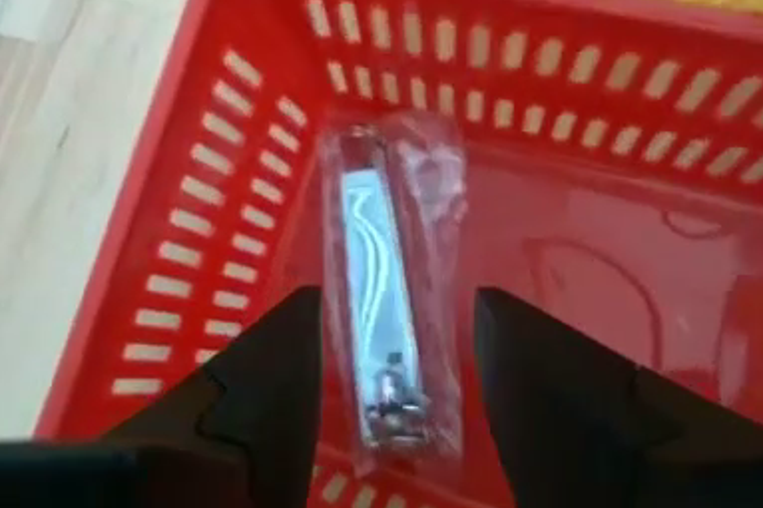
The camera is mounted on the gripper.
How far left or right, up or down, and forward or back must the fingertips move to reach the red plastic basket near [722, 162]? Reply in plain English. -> Approximately 7.3 cm to the right, 1.7 cm up and 3.9 cm forward.
